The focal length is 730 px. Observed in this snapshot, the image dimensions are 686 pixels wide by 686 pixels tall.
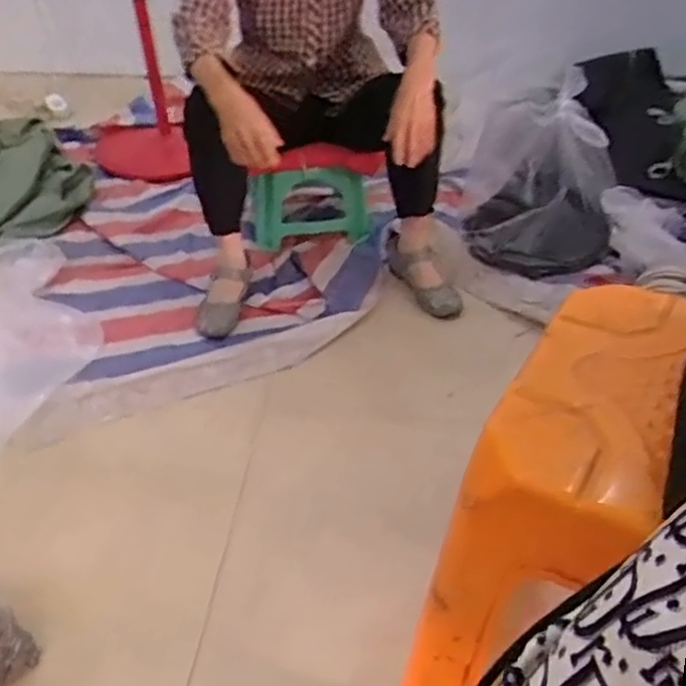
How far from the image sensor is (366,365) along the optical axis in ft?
4.348

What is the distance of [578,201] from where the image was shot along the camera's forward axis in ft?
4.847

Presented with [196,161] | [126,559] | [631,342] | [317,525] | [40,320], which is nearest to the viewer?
[631,342]

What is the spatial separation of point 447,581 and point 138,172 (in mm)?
1680

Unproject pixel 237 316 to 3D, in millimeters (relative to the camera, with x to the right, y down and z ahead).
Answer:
(-211, -53, 1453)

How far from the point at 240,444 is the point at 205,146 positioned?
61.8 centimetres

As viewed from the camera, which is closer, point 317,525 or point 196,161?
point 317,525

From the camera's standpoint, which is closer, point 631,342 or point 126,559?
point 631,342

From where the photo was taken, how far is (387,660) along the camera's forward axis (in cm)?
88.0

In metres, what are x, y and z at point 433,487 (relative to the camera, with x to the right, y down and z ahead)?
(0.152, 0.241, 1.215)

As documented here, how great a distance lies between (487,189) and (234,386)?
2.617 feet

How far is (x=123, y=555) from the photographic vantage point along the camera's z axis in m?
1.089

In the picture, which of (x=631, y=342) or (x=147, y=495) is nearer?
(x=631, y=342)

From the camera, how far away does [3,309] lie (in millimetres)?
1301

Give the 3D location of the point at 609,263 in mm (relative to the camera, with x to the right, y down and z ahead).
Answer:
(538, -159, 1470)

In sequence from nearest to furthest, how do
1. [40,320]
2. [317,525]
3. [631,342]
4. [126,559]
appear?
[631,342]
[317,525]
[126,559]
[40,320]

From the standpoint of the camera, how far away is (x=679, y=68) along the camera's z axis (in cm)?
195.8

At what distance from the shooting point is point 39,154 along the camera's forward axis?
200.6 centimetres

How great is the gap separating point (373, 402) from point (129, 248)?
745 millimetres

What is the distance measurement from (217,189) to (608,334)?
1.122m

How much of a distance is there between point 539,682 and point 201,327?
1228 mm

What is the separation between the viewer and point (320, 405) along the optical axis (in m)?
1.268

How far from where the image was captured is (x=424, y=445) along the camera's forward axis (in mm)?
1244
